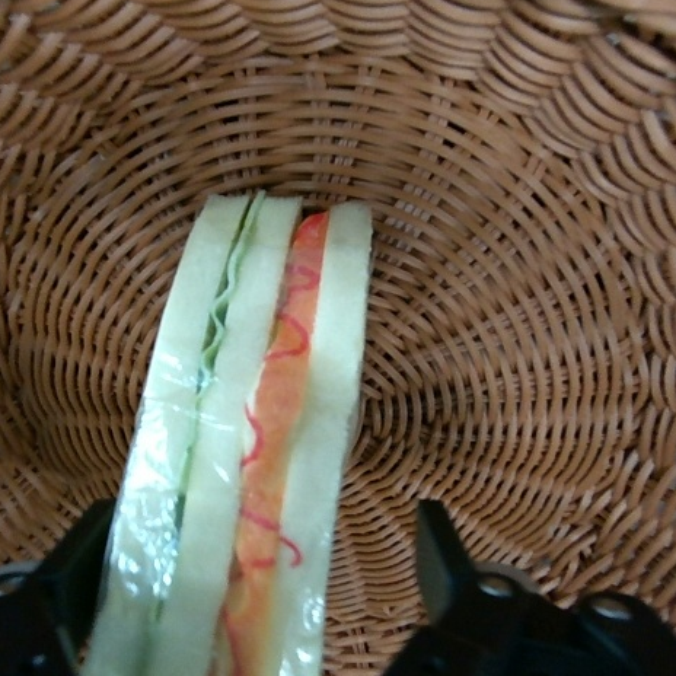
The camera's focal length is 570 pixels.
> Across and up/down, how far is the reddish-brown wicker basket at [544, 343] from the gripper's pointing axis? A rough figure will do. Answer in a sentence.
To center the reddish-brown wicker basket at [544, 343] on the tool axis, the gripper moves 8 cm to the right and 5 cm up.
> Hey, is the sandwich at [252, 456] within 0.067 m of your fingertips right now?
yes
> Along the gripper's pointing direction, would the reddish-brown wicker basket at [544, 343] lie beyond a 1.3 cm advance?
yes
